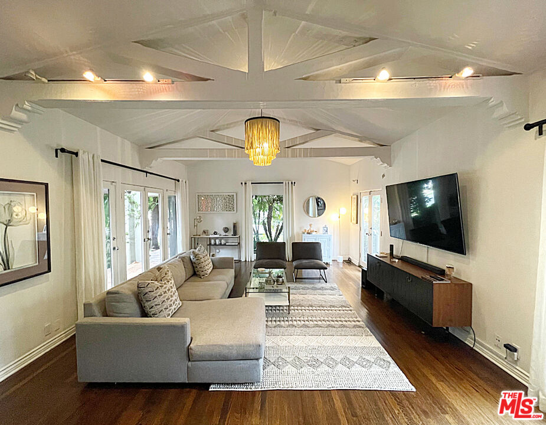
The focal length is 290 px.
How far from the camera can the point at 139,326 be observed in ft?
7.85

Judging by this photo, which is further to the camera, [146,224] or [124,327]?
[146,224]

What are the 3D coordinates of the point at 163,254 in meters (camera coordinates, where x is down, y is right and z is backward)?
(0.95, -2.47, -6.46)

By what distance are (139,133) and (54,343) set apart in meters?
3.11

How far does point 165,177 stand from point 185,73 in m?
4.55

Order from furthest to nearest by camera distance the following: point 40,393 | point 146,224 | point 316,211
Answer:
point 316,211
point 146,224
point 40,393

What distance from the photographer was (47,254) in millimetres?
3057

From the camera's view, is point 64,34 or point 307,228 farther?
point 307,228

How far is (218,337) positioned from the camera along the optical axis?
8.11 feet

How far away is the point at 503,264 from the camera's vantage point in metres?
2.71

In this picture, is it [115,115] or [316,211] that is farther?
[316,211]

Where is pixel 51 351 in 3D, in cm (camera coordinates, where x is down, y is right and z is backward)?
(149, -237, -307)

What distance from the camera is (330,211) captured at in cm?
812

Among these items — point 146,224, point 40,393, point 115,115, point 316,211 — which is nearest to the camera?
point 40,393

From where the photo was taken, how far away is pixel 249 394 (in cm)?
237

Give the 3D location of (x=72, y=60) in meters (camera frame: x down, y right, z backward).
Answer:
(-1.26, -1.67, -2.39)

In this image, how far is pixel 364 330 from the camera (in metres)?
3.53

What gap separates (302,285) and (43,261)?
4.00 m

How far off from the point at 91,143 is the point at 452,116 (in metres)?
4.61

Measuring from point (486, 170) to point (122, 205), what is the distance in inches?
197

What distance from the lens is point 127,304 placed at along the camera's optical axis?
2576 millimetres

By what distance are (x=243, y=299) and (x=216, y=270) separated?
5.98 ft

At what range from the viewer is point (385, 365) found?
9.05 ft
